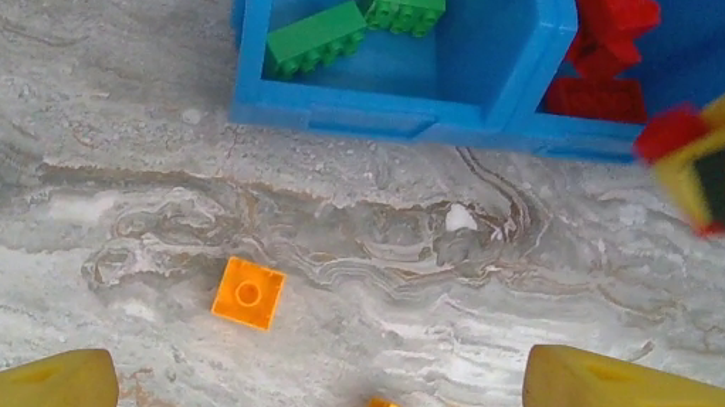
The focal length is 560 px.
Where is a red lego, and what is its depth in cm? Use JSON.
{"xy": [677, 126], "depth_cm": 29.1}
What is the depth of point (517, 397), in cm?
33.3
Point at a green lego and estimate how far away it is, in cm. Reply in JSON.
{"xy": [399, 4], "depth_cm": 34.9}
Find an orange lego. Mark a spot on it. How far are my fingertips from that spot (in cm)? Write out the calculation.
Where the fingertips would meet: pixel (318, 378), depth ~ 9.3 cm
Orange lego: pixel (248, 295), depth ~ 29.6 cm
Forward = object depth - fingertip depth = 29.6 - 9.3 = 20.3 cm
Right of the fingertips ~ -3.4 cm
Down from the fingertips ~ 3.2 cm
Distance = sqrt(forward**2 + right**2 + down**2) = sqrt(20.3**2 + (-3.4)**2 + 3.2**2) = 20.8 cm
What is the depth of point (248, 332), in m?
0.309
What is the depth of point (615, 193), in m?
0.388
